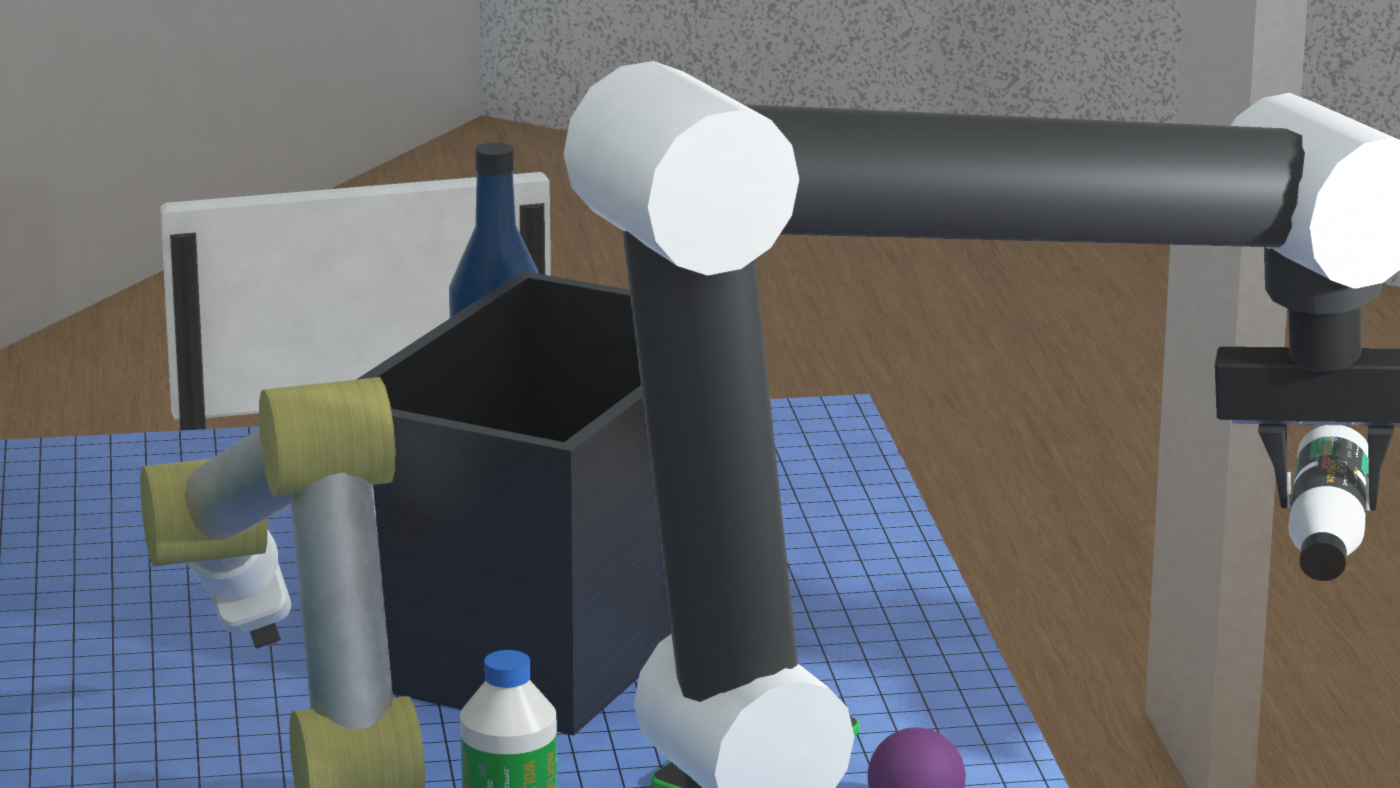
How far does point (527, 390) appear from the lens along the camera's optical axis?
9.656 ft

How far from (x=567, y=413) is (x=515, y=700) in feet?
1.614

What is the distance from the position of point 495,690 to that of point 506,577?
182mm

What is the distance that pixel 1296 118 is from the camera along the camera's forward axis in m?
2.371

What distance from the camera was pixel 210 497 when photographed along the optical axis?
2404 millimetres

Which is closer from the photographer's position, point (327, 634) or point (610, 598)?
point (327, 634)

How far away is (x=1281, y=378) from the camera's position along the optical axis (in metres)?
2.447

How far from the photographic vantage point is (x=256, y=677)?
9.060 feet

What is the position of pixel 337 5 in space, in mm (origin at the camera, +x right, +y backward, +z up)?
(-632, -6561, 677)

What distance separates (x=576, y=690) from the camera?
266.9cm

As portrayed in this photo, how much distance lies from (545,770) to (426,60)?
14.580 feet

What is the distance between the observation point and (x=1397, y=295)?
617.7 centimetres

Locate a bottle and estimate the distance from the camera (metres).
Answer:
(508,729), 2.479 metres

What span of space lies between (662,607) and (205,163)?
3661 millimetres

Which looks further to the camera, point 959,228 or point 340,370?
point 340,370

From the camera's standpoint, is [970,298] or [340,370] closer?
[340,370]

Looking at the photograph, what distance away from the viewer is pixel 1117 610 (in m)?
5.059

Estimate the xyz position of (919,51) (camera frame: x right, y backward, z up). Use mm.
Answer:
(380, -6527, 594)
